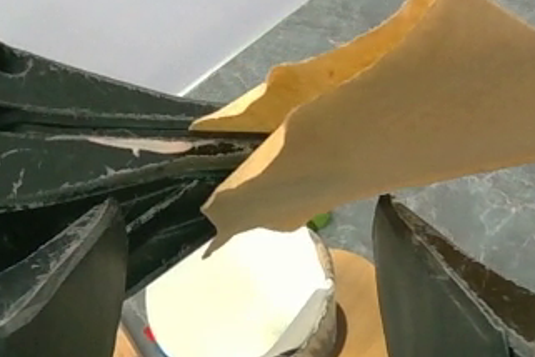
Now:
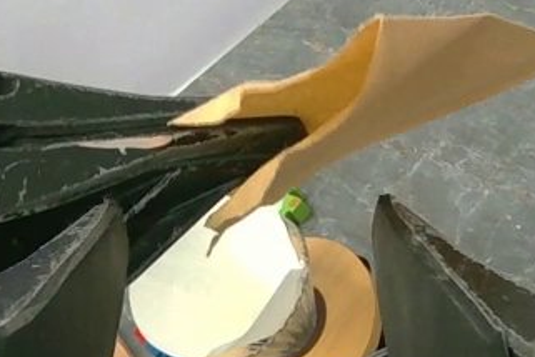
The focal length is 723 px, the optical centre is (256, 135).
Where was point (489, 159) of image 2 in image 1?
[517, 175]
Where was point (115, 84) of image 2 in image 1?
[133, 71]
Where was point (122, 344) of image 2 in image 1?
[128, 341]
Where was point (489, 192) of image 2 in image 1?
[516, 210]
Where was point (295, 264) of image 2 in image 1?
[322, 283]
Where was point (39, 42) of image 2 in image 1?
[58, 25]
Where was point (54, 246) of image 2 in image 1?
on the gripper
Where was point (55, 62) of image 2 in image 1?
[74, 46]
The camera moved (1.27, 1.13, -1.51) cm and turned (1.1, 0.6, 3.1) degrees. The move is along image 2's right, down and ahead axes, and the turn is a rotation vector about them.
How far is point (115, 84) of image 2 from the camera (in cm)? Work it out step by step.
In image 1: (133, 71)
Lens distortion: small
Corrected for the turn = (133, 71) rotated by (-1.1, -0.6, -3.1) degrees = (122, 92)
Shift in y = 92 − 84 = 8 px, too small to triangulate
Estimated depth ≈ 90.1 cm
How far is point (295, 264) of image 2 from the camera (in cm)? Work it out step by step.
In image 1: (322, 283)
Lens distortion: small
Corrected for the turn = (322, 283) rotated by (-1.1, -0.6, -3.1) degrees = (323, 294)
Shift in y = 294 − 264 = 30 px
Pixels from centre = 294 − 135 = 159 px
Depth = (focal length × move down − pixels from centre × move ahead) / shift = (723 × 1.13 − 159 × (-1.51)) / 30 = (816.99 − (-240.09)) / 30 = 1057.08 / 30 = 35.2 cm
